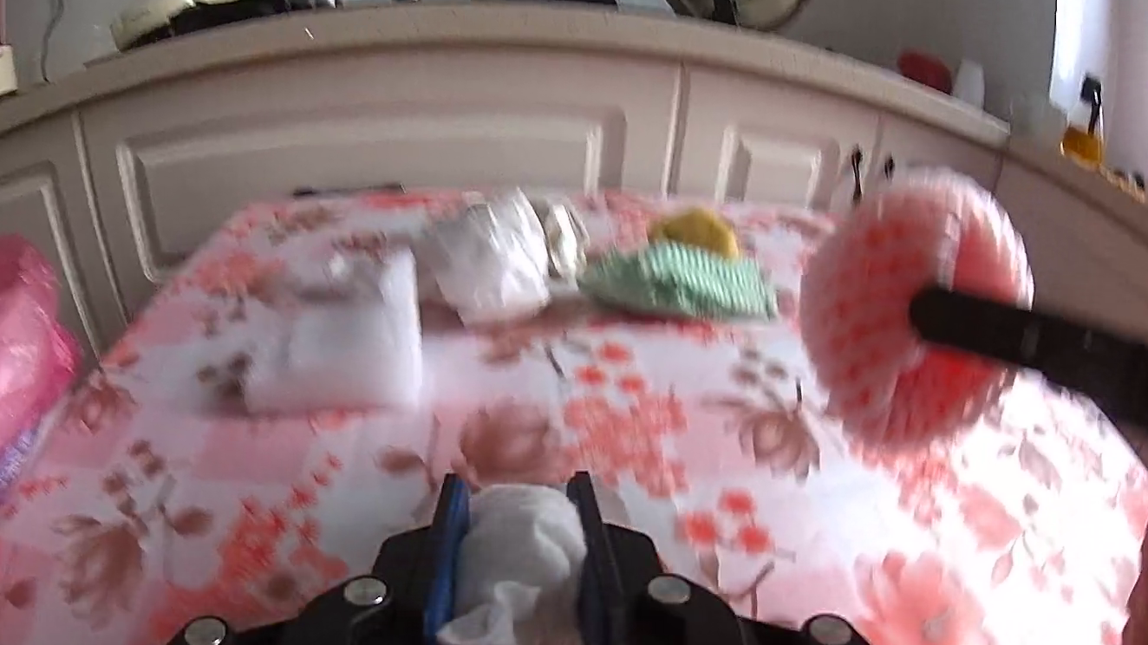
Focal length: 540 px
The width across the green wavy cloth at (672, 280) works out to 46 millimetres.
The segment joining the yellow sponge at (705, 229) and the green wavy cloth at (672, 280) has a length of 74 millimetres.
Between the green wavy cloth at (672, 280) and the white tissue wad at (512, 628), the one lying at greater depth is the green wavy cloth.
